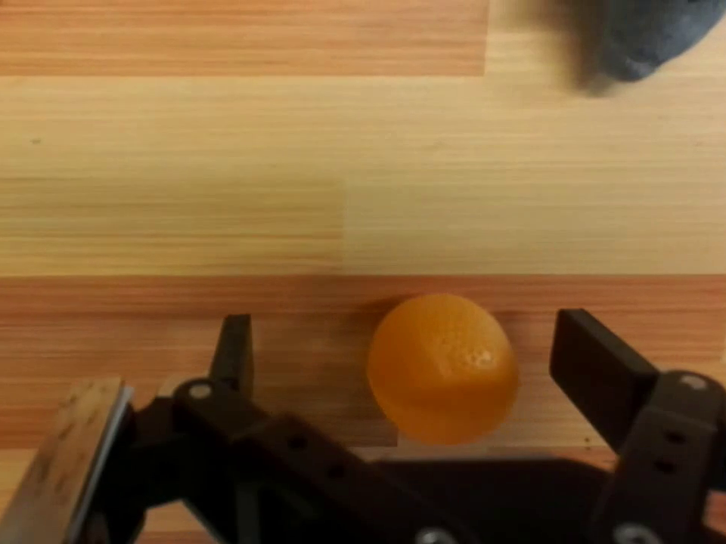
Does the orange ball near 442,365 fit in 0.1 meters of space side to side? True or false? true
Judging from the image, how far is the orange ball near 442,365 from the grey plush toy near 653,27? Best guess: 0.100 meters.
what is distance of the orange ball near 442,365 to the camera Estimated at 0.153 meters.
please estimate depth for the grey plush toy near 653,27 I'd estimate 0.137 meters.
